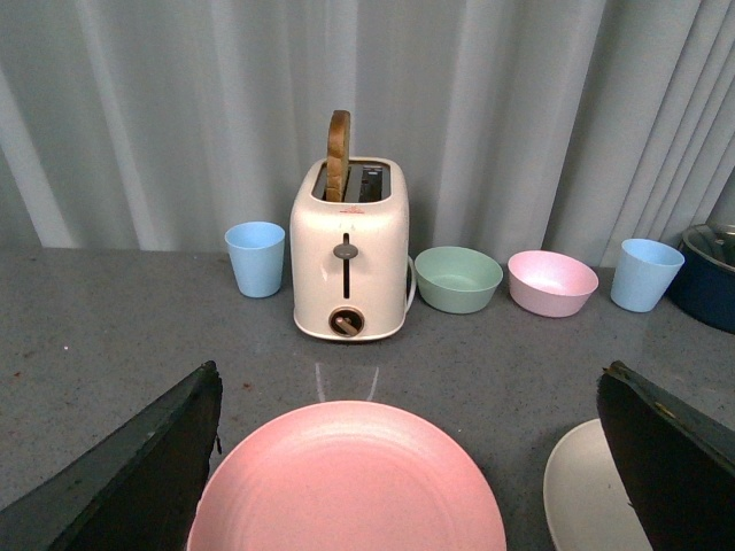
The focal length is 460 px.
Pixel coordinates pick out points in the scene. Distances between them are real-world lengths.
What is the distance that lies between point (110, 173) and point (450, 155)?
507 mm

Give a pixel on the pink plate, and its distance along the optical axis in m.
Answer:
[346,483], 0.390 m

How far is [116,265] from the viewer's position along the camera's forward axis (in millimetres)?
695

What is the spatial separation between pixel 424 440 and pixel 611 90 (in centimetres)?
49.9

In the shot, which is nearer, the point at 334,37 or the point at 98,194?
the point at 334,37

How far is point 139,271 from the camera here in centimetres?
68.4

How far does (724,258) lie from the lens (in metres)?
0.635

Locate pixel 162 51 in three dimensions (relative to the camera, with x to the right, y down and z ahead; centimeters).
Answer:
(-26.5, -29.9, 58.8)

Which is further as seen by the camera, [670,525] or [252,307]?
[252,307]

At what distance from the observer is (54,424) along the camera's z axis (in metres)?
0.432

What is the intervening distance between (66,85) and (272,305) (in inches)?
16.28

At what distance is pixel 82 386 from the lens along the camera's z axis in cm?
47.5

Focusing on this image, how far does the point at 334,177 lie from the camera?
19.67 inches

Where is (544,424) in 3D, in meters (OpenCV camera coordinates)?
(0.177, 0.142, 0.455)

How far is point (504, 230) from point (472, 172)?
4.05 inches

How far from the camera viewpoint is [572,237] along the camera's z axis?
0.703m

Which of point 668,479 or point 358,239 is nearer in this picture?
point 668,479

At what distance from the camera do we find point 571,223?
2.278 feet
